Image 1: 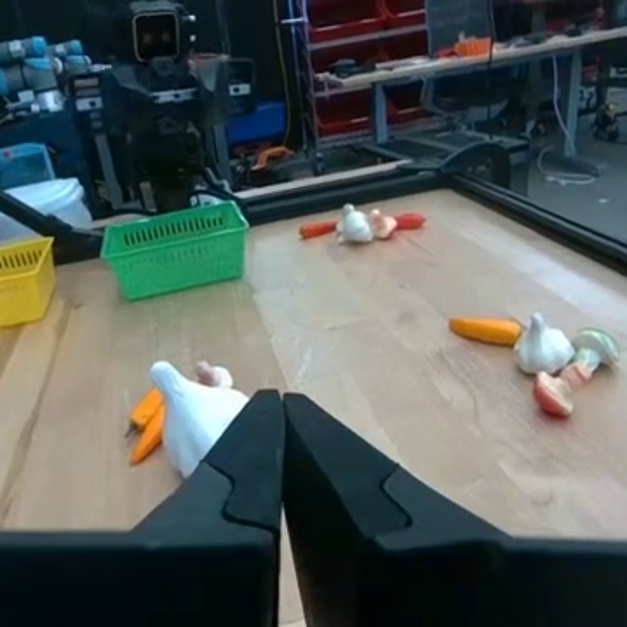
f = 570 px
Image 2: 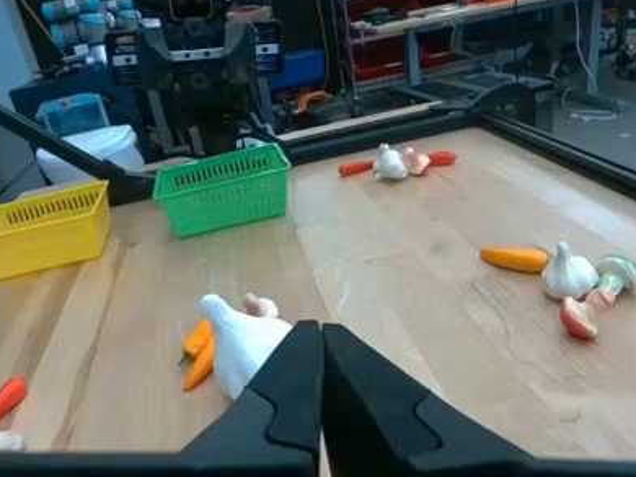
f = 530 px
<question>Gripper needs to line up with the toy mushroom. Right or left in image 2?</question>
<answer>right</answer>
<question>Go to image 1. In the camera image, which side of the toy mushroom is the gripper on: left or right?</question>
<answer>left</answer>
